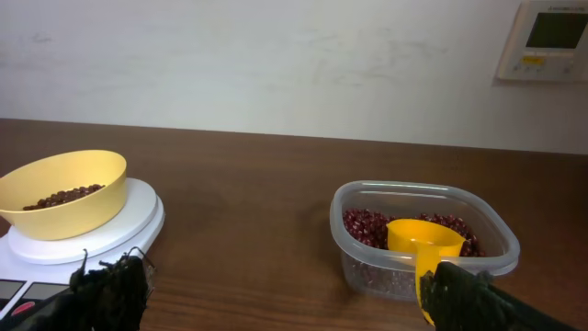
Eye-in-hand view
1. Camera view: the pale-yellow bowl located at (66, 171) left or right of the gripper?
left
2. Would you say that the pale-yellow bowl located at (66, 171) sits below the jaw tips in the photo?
no
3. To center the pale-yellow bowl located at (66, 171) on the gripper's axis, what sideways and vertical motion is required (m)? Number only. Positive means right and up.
(-0.269, -0.082)
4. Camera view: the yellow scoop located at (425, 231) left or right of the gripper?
right
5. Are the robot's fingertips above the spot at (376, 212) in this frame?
no
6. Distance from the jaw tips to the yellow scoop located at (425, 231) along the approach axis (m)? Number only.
0.173
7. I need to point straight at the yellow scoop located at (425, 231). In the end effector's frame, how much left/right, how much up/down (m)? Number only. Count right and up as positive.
(0.134, -0.113)
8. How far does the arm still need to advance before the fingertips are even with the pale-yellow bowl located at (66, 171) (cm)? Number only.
24.2
